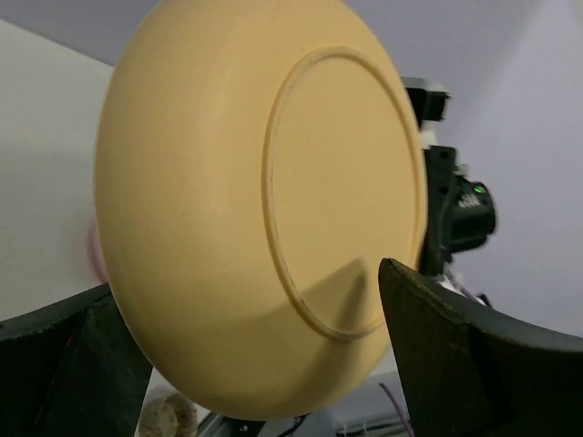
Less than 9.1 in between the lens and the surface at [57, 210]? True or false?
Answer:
False
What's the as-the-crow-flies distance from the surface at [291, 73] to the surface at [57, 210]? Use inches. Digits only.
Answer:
19.5
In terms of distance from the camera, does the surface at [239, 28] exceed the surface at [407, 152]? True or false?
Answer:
False
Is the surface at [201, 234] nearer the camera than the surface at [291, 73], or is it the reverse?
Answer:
surface at [201, 234]
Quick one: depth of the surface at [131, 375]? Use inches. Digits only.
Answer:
4.3
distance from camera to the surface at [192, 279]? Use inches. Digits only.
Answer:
4.1
